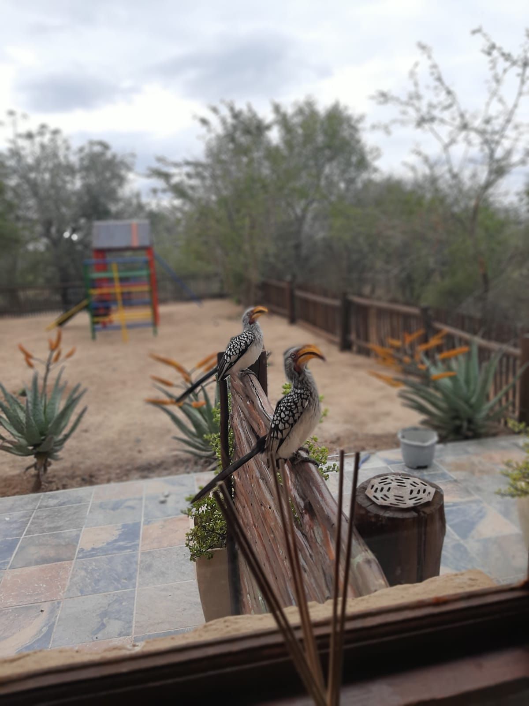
**If you stretched a string from the grey plastic bucket at (418,446) straight to the yellow-billed hornbill bird at (285,417), how long would it be?
Options: 0.80 metres | 1.69 metres | 0.38 metres | 3.58 metres**
1.69 metres

**What depth would a depth sensor at the camera report for the grey plastic bucket at (418,446)?
Options: 2.02 metres | 3.21 metres**
3.21 metres

**Depth to the small green leafy plant at (209,508), please.
Options: 1.01 metres | 2.13 metres**
2.13 metres

